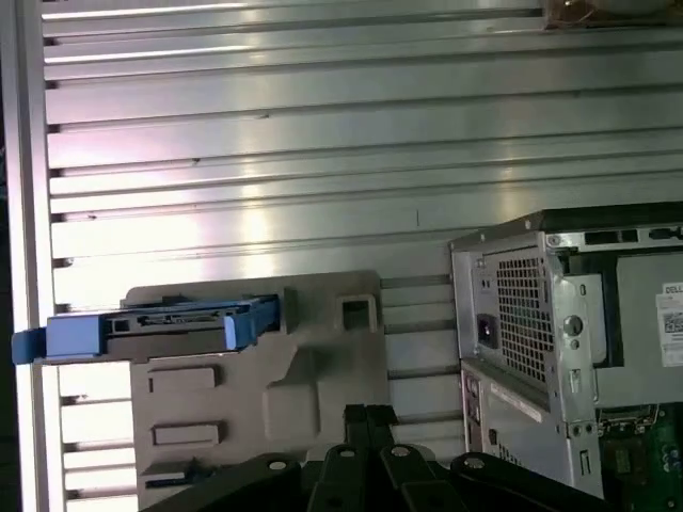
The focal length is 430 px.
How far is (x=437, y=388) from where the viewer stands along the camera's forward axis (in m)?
0.368

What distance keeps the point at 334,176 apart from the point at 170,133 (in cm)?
15.2

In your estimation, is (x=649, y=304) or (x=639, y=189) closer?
(x=649, y=304)

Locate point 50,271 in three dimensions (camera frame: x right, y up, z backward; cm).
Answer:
(-25.3, -0.9, -36.8)

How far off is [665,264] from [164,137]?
14.89 inches

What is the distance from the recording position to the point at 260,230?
0.373 metres

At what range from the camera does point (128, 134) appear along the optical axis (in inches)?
14.78

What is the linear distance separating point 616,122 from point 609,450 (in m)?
0.290

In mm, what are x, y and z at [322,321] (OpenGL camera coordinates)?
(-14, -52, -363)

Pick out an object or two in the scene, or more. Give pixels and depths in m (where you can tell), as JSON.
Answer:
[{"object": "holder", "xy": [268, 385]}, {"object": "disk", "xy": [161, 321], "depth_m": 0.214}]

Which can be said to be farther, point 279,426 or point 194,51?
point 194,51

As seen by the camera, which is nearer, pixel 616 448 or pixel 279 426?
pixel 279 426

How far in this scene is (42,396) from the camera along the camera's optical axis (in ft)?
1.201

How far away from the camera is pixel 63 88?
376 millimetres

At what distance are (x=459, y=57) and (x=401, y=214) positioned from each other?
0.155 meters

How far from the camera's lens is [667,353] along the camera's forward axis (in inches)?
8.46

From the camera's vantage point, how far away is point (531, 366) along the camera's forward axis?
0.848 feet

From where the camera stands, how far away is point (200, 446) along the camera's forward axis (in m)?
0.348
